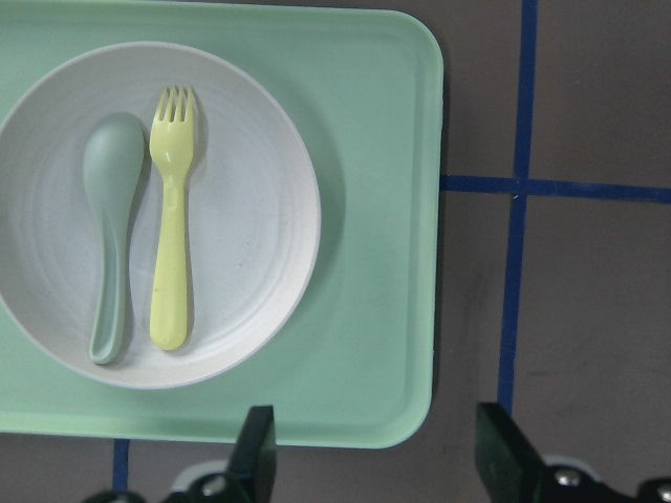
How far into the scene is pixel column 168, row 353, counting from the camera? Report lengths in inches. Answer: 12.0 inches
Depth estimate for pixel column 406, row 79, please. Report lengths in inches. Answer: 11.9 inches
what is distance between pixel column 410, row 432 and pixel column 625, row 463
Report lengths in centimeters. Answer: 14.4 centimeters
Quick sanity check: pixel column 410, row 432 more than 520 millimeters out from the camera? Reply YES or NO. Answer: NO
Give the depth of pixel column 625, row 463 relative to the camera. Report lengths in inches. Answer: 12.2 inches
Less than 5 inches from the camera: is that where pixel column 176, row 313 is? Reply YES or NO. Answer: NO
